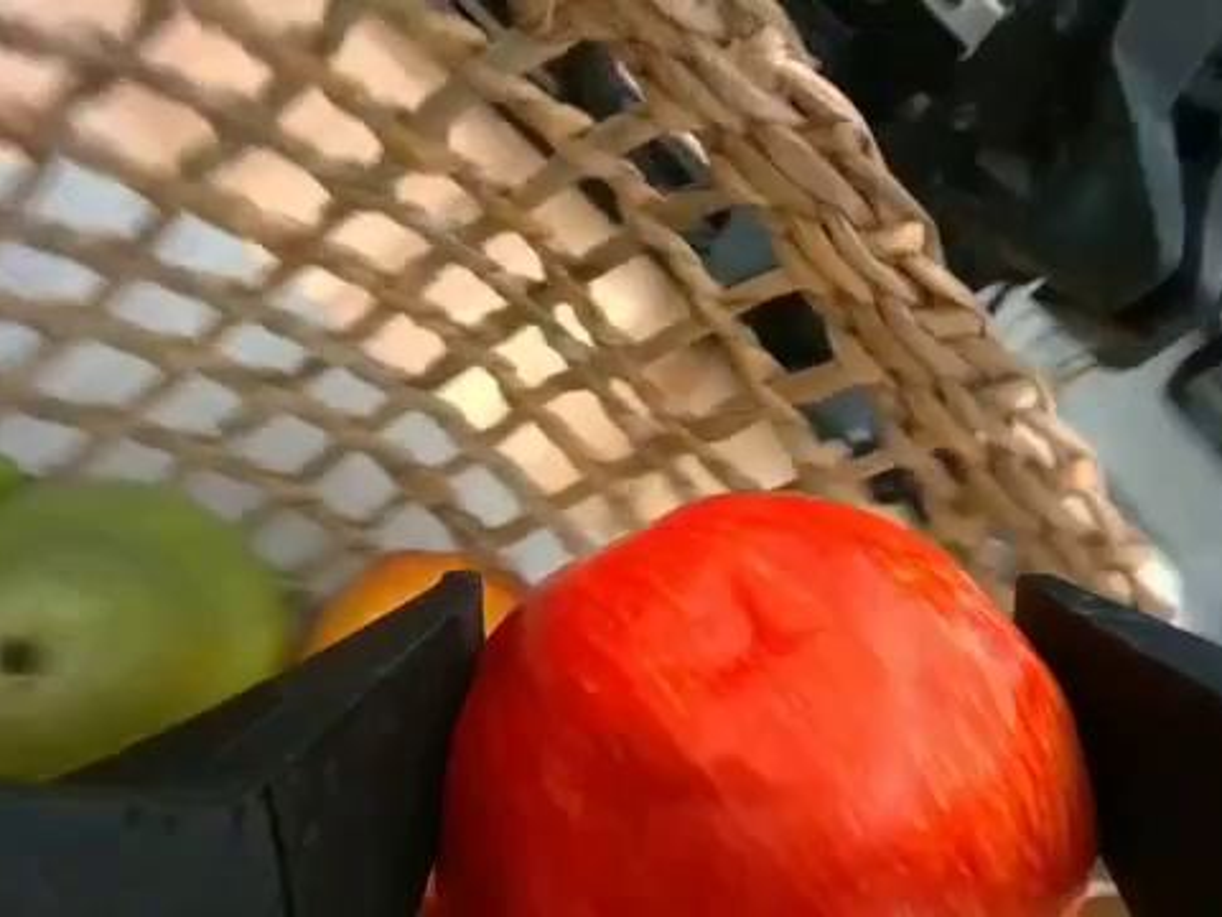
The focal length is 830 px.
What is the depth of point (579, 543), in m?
0.237
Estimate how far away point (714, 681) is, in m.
0.078
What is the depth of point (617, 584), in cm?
8.7
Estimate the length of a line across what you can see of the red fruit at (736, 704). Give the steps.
True span ~ 6.3 cm
Edges: (467, 704), (1065, 704)
Span in the image = 1065 - 467 = 598 px
